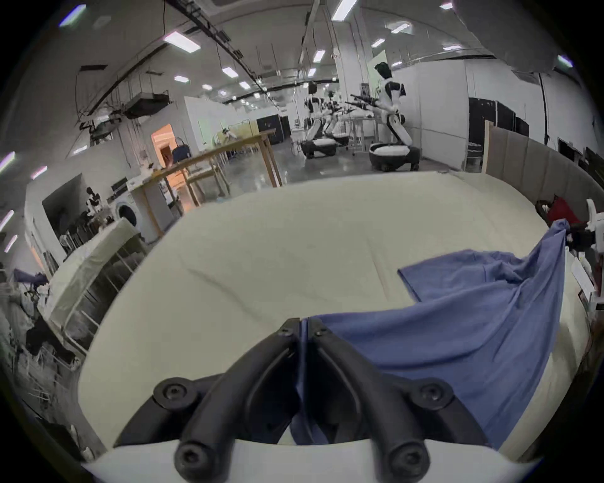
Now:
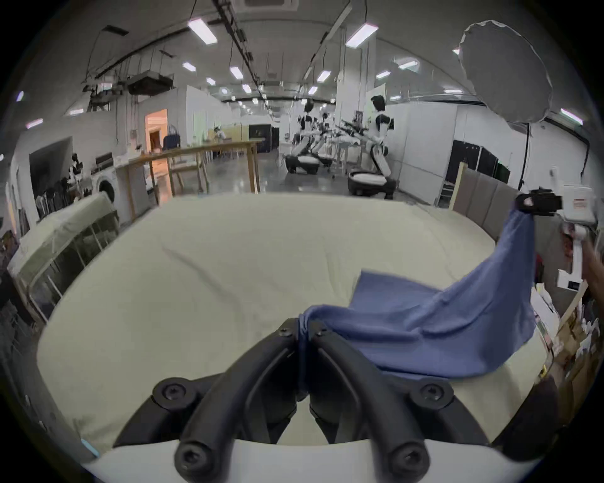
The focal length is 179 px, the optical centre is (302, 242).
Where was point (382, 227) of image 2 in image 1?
[420, 205]
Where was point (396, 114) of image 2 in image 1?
[404, 79]
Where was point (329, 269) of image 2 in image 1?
[373, 267]
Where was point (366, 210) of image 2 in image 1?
[399, 188]
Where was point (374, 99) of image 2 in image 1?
[378, 67]
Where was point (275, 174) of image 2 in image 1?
[294, 162]
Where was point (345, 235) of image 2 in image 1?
[383, 221]
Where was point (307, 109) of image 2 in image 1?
[311, 92]
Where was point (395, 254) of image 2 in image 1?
[442, 237]
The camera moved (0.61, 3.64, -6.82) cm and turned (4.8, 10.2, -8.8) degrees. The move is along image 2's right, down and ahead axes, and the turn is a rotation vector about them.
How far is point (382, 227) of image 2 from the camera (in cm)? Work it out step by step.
Match in image 1: (420, 205)
Lens distortion: too large to triangulate
Estimated depth ≈ 68.2 cm
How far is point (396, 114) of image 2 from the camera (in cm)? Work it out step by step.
Match in image 1: (404, 79)
Lens distortion: too large to triangulate
Estimated depth ≈ 259.8 cm
